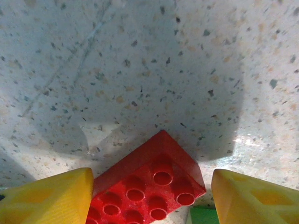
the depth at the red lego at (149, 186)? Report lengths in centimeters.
About 8.5 cm.

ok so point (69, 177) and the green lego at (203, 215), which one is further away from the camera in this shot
The green lego at (203, 215).

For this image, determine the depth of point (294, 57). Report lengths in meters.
About 0.077 m.

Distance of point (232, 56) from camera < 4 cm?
No.

